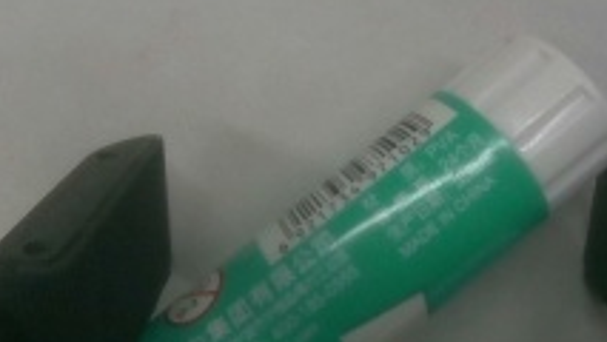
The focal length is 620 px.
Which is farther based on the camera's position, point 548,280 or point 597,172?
point 548,280

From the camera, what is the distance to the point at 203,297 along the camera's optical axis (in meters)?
0.076

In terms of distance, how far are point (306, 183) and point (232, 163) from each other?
14mm

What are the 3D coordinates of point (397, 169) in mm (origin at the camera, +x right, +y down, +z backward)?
(11, 0, -74)

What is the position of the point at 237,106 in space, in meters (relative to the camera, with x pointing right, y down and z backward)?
(-0.012, -0.012, -0.111)

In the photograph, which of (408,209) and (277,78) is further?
(277,78)

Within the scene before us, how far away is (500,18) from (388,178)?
0.052 m

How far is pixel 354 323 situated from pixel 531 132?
0.113 ft

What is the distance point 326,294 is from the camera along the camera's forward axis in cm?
7.1

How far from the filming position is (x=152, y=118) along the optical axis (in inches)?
4.40

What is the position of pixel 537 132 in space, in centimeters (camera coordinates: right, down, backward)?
(3.1, -0.5, -8.1)

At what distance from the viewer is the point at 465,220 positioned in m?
0.072

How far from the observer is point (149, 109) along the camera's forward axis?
11.2 cm

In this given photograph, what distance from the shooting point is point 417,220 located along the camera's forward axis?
0.072m

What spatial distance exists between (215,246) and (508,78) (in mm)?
58

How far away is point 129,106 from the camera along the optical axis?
11.2cm

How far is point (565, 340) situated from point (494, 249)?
4.0cm

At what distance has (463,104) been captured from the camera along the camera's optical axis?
0.077 metres

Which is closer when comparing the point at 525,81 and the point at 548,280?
the point at 525,81

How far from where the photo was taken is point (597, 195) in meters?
0.085

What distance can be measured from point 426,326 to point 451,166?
0.042 metres
